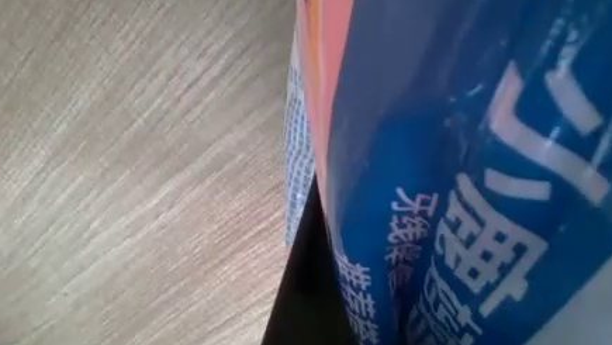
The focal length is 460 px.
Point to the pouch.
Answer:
(535, 169)

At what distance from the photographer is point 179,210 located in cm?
22.4

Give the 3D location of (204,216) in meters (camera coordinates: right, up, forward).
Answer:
(-0.047, -0.021, 0.222)

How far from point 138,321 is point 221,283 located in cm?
6.2

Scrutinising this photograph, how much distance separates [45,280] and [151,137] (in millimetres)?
120

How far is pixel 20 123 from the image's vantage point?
0.754ft

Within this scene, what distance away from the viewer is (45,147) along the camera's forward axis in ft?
0.758

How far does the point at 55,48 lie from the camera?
210mm

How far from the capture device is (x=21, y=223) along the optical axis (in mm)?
254

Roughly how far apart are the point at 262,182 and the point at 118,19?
0.296 feet

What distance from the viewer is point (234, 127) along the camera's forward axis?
0.201 meters

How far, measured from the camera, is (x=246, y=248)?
0.729ft

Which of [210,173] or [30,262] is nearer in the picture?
[210,173]

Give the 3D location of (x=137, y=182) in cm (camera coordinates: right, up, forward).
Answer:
(-8.0, -0.5, 22.5)

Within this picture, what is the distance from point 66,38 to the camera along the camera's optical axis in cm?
20.7

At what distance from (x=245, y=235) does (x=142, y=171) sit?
57mm

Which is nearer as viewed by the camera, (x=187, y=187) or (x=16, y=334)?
(x=187, y=187)

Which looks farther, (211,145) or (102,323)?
(102,323)
